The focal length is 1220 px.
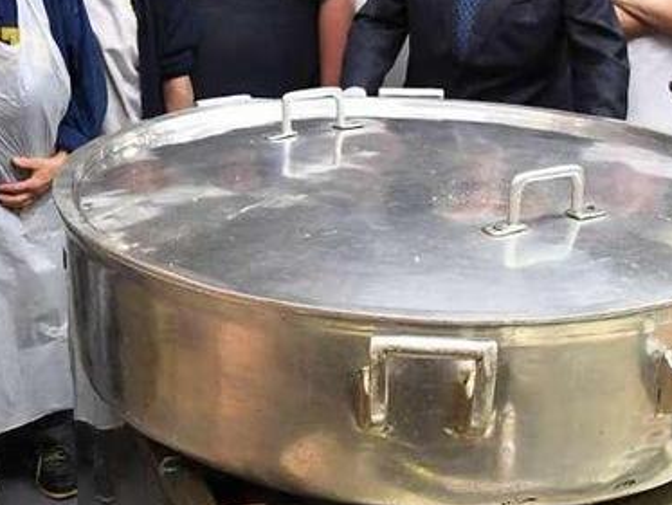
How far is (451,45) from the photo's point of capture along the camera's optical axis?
2.03m

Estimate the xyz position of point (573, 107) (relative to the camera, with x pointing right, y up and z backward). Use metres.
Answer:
(0.38, 0.24, -2.05)

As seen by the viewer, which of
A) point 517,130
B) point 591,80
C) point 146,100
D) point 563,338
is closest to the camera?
point 563,338

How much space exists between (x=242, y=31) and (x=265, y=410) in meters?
1.63

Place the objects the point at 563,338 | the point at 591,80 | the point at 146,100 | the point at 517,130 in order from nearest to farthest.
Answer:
the point at 563,338
the point at 517,130
the point at 591,80
the point at 146,100

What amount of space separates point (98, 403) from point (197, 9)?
3.98ft

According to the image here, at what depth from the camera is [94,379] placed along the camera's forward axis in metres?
1.14

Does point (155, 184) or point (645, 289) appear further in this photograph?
point (155, 184)

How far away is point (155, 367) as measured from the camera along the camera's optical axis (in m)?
1.02

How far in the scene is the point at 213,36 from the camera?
248 cm

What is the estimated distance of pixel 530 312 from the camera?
0.92 m

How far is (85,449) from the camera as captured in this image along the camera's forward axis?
1.70 metres

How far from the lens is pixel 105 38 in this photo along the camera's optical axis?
236 cm

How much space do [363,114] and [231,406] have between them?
1.98 feet

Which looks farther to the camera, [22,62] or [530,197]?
[22,62]

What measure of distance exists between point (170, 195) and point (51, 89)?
1.09 m

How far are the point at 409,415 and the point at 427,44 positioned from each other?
1.23 metres

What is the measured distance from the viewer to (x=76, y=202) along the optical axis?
1.15 m

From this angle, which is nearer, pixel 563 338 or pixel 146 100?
pixel 563 338

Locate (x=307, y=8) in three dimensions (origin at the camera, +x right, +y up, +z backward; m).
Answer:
(-0.06, 0.51, -2.57)

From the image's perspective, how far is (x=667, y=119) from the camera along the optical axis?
7.94ft

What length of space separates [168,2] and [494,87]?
705 mm

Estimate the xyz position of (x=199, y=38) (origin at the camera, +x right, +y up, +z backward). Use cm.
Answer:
(-28, 43, -246)
